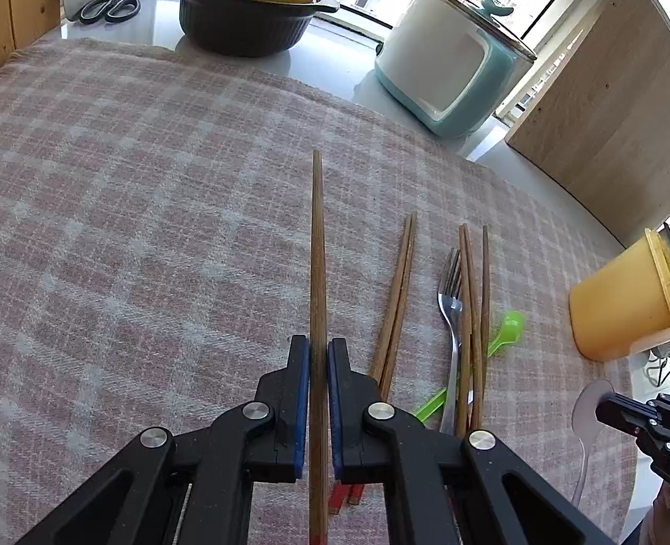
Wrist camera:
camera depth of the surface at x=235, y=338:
17.0 centimetres
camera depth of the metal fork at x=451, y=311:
23.3 centimetres
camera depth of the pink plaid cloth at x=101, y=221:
16.1 centimetres
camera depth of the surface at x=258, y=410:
7.8 centimetres
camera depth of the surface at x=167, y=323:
15.7 centimetres
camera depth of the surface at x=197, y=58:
25.5 centimetres
